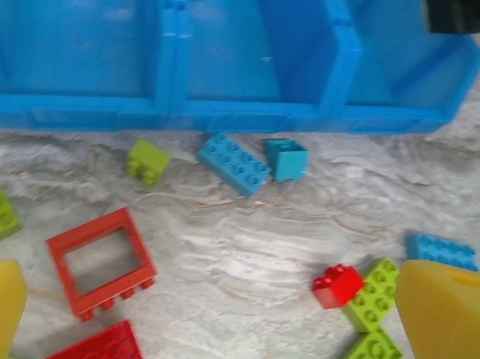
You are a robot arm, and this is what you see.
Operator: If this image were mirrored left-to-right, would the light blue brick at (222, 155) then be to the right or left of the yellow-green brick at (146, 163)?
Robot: left
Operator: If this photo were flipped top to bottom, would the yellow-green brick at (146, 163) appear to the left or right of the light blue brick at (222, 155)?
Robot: left
